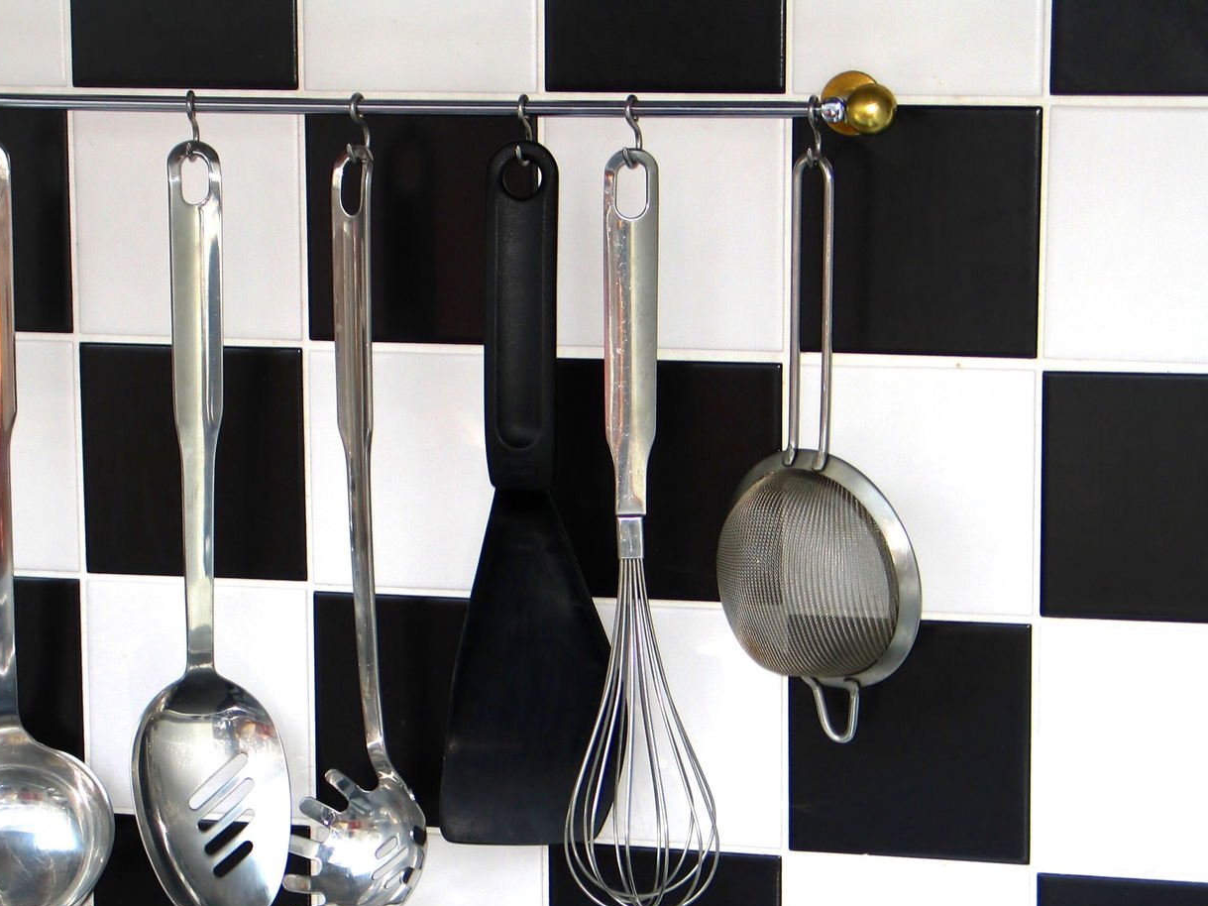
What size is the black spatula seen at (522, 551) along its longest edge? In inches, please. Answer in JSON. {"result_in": 11.4}
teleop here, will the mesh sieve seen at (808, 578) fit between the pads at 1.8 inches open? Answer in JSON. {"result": false}
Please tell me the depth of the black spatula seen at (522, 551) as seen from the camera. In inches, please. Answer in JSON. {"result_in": 42.8}
